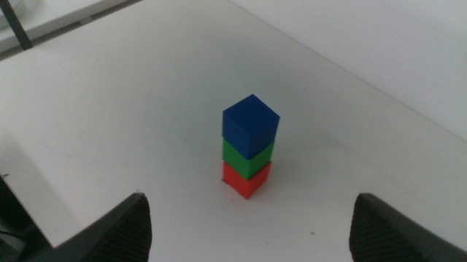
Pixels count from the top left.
When the small matte bright-red cube near 245,186 and the blue cube near 250,120 are compared by camera distance, the farther is the small matte bright-red cube.
The true width of the blue cube near 250,120 is 0.070m.
In camera coordinates, the green cube near 246,167 has a depth of 0.430m.
